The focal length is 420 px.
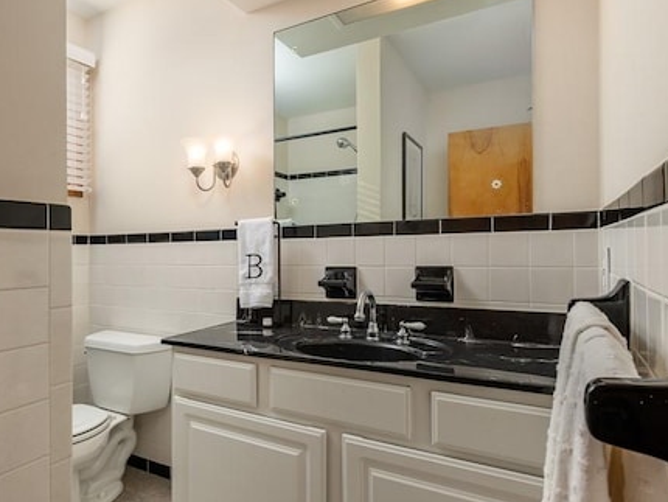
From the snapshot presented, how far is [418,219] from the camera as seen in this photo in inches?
65.6

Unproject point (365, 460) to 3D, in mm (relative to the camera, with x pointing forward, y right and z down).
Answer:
(1182, 79, 585)

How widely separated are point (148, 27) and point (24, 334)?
2011 mm

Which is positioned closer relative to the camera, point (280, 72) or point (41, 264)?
point (41, 264)

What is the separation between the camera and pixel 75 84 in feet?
7.40

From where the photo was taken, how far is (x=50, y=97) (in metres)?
0.84

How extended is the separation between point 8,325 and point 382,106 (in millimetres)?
1498

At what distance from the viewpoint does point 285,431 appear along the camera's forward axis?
1265 mm

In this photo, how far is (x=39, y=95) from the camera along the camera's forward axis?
0.82m

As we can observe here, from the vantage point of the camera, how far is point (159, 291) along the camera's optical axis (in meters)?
2.08

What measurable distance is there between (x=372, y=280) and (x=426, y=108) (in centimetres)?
70

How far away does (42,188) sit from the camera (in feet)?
2.70

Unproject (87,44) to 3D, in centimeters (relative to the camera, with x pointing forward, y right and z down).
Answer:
(234, -147, -122)

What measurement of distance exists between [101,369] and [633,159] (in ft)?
7.06

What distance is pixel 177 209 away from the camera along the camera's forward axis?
208cm

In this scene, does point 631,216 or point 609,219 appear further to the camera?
point 609,219

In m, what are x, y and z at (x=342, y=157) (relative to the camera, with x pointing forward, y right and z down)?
(1.83, 0.02, -0.40)

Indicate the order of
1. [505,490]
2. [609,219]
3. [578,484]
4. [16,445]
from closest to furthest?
[578,484], [16,445], [505,490], [609,219]

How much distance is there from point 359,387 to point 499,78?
118 cm

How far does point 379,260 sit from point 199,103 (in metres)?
1.20

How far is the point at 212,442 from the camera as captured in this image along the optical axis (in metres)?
1.36

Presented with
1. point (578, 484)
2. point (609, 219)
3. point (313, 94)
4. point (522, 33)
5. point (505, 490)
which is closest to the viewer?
point (578, 484)

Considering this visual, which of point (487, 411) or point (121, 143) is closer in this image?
point (487, 411)
